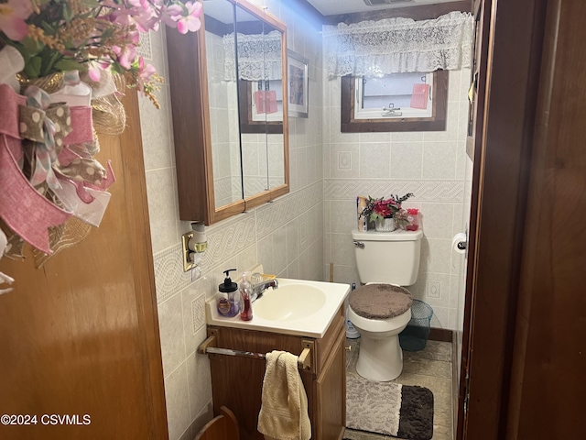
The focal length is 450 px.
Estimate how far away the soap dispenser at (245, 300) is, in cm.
171.4
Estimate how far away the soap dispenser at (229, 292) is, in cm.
172.0
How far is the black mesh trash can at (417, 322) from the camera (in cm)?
312.1
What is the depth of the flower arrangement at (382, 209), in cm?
306.6
